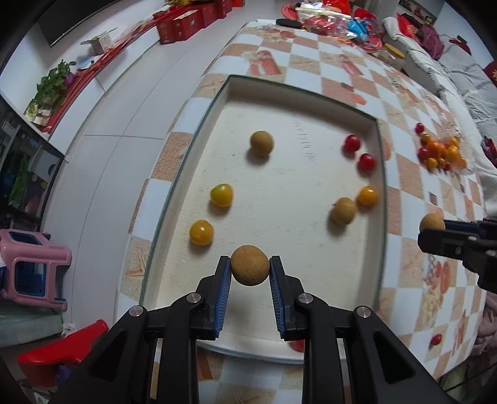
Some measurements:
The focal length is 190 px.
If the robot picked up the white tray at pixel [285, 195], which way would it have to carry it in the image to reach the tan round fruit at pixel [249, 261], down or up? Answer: down
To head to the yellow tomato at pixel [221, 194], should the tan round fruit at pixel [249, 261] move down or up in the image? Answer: up
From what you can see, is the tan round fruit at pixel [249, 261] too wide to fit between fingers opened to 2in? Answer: nope
